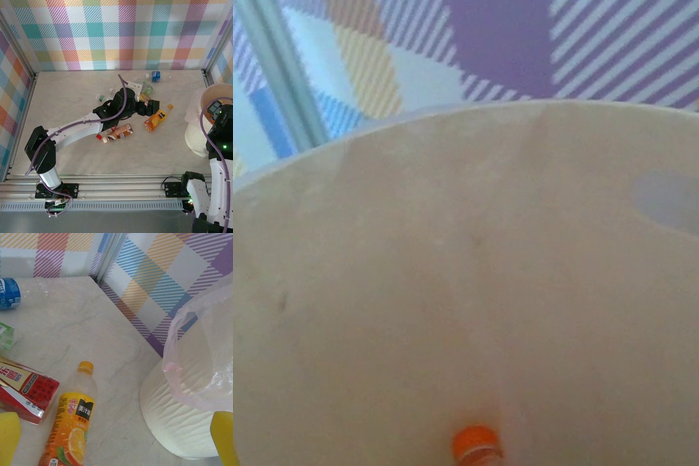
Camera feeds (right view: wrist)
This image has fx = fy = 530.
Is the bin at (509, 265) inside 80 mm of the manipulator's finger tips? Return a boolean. False
